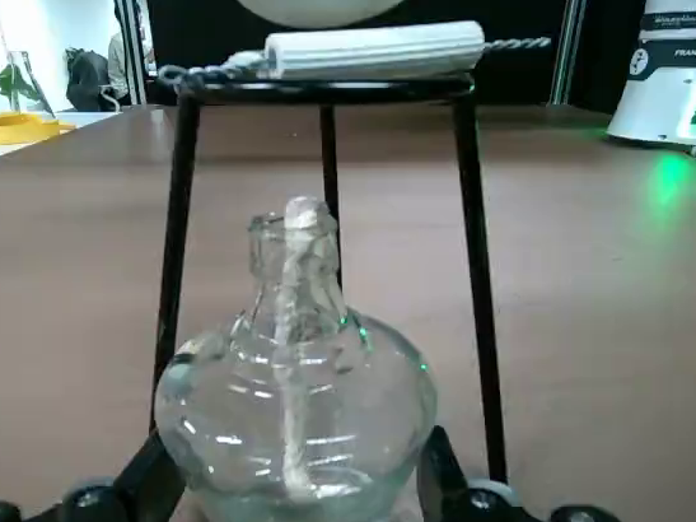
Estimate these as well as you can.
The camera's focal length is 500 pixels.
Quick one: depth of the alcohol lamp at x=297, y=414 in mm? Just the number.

115

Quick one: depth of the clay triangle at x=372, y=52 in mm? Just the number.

120

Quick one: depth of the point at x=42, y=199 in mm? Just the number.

484

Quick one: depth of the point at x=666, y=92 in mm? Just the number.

733

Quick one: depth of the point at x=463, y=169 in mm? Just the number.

134

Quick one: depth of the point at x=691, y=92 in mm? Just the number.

718

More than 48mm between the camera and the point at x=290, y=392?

yep

